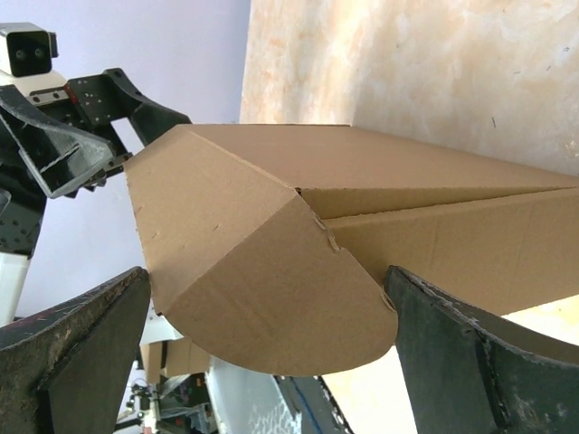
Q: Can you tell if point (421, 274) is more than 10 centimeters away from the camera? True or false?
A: True.
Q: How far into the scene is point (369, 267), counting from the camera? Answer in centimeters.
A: 14.8 centimeters.
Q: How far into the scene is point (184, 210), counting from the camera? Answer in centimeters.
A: 16.8 centimeters.
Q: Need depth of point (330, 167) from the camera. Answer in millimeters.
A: 180 millimeters.
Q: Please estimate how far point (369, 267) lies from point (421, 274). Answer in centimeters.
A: 2.8 centimeters.
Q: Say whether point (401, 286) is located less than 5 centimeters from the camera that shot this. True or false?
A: False.
